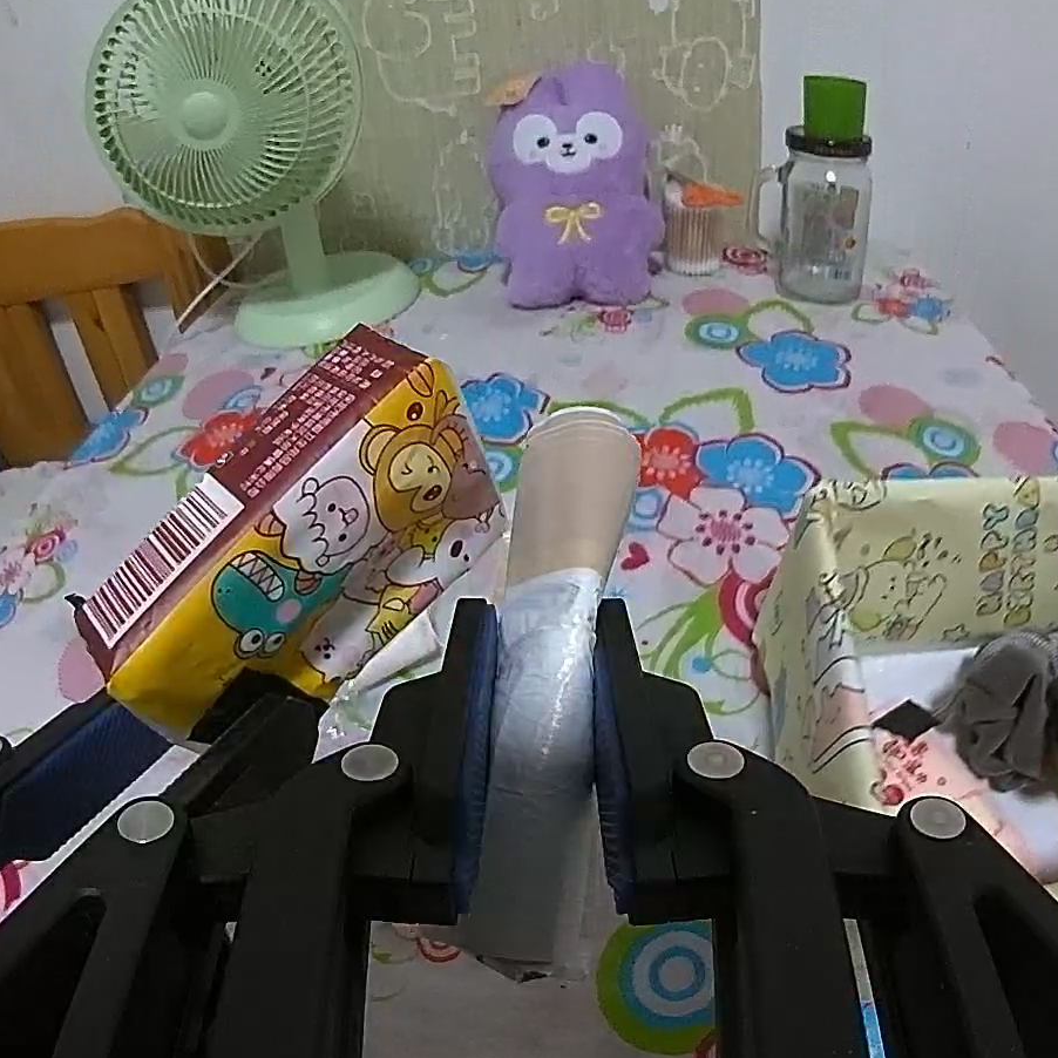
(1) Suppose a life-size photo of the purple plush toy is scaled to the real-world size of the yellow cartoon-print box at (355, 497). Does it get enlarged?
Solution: no
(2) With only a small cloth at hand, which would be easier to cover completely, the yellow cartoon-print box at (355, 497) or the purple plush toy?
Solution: the yellow cartoon-print box
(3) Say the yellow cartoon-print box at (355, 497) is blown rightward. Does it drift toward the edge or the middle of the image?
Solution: the middle
